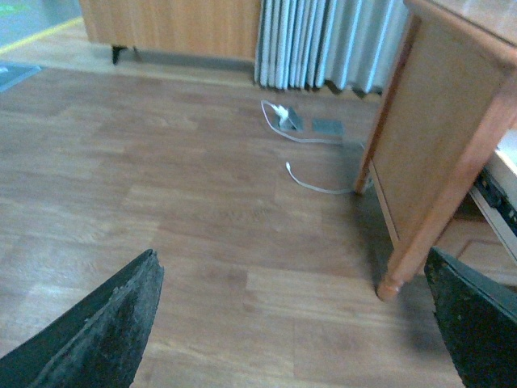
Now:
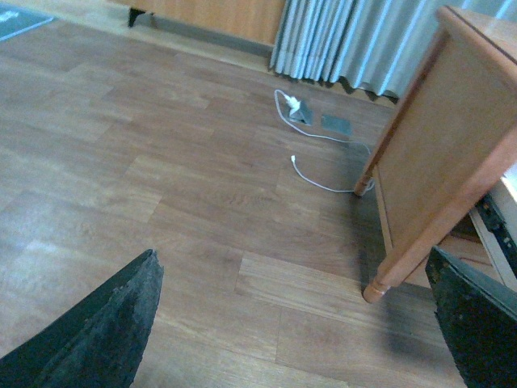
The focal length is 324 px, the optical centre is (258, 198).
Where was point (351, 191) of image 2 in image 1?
[352, 191]
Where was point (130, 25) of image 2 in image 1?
[114, 62]
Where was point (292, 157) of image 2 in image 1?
[287, 165]
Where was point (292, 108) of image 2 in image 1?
[281, 117]
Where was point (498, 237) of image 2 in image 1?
[502, 212]
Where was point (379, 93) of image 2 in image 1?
[366, 90]
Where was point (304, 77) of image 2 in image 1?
[290, 85]
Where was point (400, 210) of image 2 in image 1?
[400, 201]
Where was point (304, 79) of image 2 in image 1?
[290, 88]
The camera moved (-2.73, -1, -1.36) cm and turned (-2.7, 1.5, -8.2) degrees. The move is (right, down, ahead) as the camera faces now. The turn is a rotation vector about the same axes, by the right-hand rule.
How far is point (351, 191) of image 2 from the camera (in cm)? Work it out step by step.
In image 1: (352, 191)
Lens distortion: small
With the camera's turn undone = (352, 191) rotated by (2.7, -1.5, 8.2) degrees = (344, 189)
Shift in x = 344 − 351 = -7 px, too small to triangulate
Depth ≈ 101.7 cm
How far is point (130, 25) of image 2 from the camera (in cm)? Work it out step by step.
In image 1: (114, 62)
Lens distortion: small
With the camera's turn undone = (114, 62) rotated by (2.7, -1.5, 8.2) degrees = (123, 21)
Shift in x = 123 − 130 = -7 px, too small to triangulate
Depth ≈ 158.4 cm
